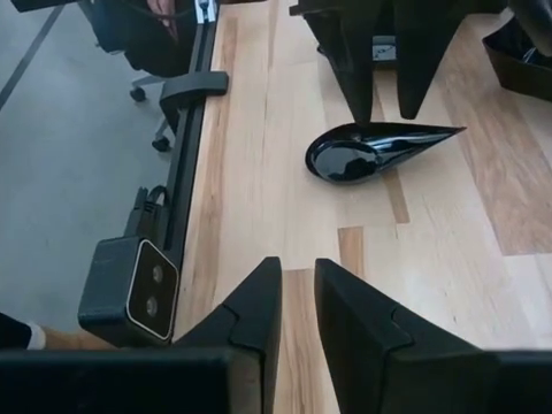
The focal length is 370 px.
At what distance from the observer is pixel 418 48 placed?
22.0 centimetres

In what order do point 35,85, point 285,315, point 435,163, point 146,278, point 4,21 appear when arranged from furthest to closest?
point 4,21 → point 35,85 → point 435,163 → point 285,315 → point 146,278

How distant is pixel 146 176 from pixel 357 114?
4.531ft

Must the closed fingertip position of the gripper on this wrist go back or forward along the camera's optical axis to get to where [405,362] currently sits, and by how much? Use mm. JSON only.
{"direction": "back", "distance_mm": 55}

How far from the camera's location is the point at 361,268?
22.2 centimetres

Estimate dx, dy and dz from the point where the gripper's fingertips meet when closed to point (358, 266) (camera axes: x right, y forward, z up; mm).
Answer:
(42, 114, -16)

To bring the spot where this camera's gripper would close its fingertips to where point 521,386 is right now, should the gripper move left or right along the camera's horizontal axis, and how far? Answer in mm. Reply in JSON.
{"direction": "right", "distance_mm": 17}

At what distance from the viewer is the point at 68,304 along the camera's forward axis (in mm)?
1219

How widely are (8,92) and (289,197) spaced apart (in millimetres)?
2534

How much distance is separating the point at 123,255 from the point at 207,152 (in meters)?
0.131

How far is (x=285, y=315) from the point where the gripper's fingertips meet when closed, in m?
0.114

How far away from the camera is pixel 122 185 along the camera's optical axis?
1483mm

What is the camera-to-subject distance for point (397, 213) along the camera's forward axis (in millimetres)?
238

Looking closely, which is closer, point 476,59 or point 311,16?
point 311,16

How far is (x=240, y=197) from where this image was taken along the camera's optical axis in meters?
0.267

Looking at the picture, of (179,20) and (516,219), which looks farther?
(179,20)

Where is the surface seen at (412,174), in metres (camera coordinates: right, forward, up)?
(0.091, 0.252, 0.022)

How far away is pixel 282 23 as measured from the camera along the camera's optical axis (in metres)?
0.382

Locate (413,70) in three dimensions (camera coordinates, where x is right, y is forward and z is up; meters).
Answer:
(0.083, 0.227, 0.082)

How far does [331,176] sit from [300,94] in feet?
0.327

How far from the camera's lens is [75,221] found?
1.427 meters

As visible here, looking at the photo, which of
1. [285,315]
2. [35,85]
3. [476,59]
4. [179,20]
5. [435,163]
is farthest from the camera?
[35,85]

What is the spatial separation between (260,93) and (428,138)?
152 millimetres

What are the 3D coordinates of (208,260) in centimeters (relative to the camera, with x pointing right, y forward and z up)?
(-4.4, 24.3, -3.5)

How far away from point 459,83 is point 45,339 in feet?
3.318

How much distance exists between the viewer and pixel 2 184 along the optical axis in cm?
165.0

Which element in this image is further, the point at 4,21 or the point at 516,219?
the point at 4,21
